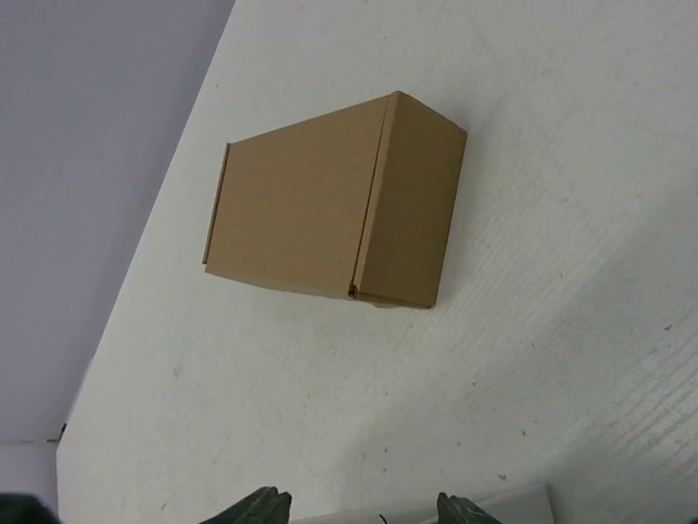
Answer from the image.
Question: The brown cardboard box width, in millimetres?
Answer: 90 mm

